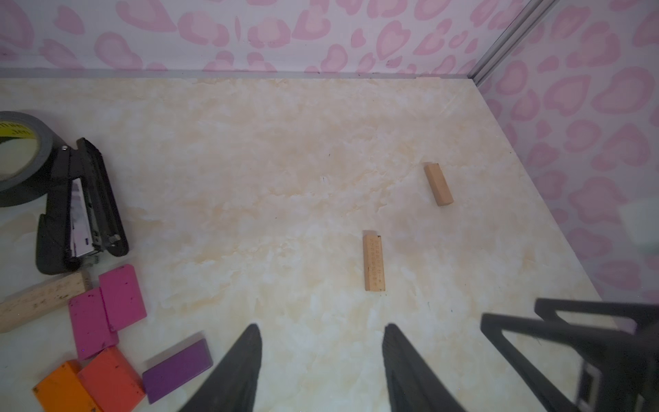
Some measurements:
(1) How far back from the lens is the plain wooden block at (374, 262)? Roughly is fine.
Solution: around 13 inches
